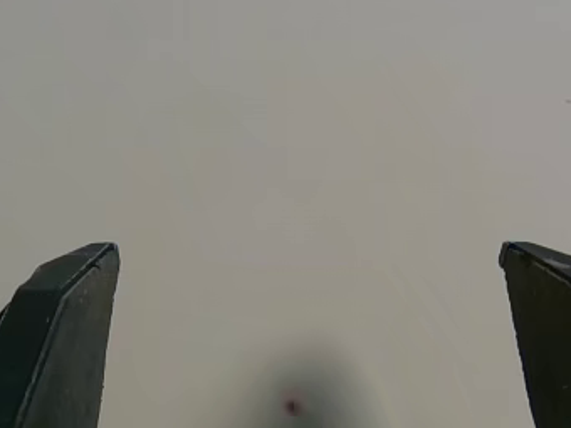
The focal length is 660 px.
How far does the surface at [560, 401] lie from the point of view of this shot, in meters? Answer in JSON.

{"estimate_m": 0.102}

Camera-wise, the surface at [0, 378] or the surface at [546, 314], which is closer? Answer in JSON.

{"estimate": "surface at [0, 378]"}

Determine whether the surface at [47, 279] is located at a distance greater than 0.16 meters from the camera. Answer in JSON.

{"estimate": false}

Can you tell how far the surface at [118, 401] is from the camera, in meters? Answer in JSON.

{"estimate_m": 0.134}

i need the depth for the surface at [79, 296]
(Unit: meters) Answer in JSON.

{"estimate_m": 0.102}

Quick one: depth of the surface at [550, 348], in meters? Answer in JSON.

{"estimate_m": 0.106}

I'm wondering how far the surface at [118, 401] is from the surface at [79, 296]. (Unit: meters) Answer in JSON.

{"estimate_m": 0.041}

